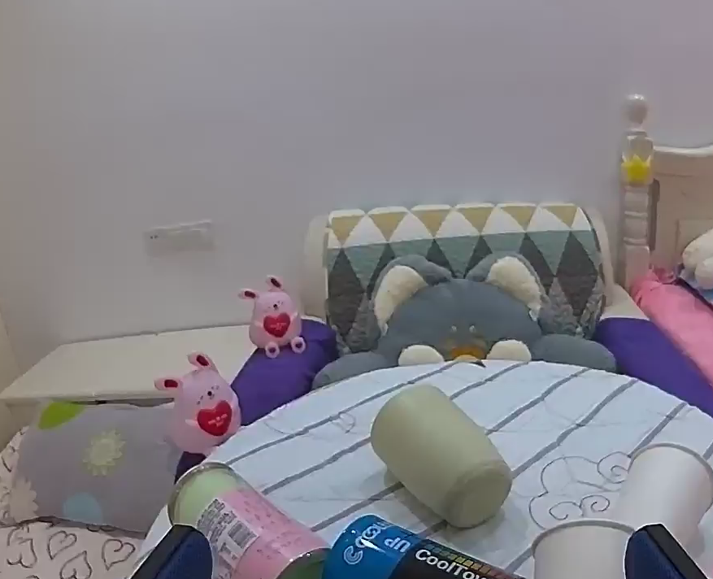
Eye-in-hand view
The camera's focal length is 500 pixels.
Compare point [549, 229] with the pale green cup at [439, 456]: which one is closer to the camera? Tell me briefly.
That would be the pale green cup at [439, 456].
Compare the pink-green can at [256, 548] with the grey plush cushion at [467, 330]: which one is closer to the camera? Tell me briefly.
That would be the pink-green can.
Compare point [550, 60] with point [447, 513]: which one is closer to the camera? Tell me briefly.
That would be point [447, 513].
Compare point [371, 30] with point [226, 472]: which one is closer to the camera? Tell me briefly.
That would be point [226, 472].
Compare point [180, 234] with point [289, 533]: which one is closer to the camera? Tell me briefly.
That would be point [289, 533].
